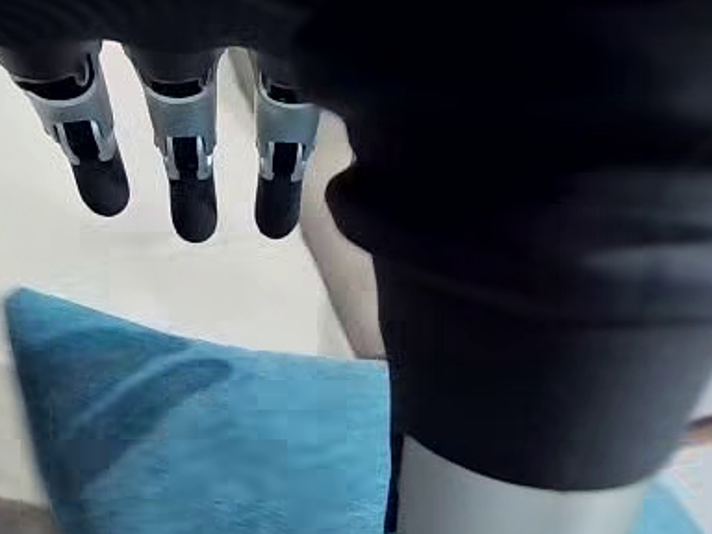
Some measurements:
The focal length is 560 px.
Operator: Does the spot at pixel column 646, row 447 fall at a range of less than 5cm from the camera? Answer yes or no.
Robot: No.
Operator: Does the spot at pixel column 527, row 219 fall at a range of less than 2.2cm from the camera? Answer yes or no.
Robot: No.
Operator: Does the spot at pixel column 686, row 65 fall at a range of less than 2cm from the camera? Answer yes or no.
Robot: No.
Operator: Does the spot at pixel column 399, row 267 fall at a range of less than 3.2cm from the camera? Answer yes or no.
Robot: No.
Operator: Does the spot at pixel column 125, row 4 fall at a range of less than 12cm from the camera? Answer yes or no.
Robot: Yes.
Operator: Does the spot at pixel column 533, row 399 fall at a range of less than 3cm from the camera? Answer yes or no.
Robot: No.
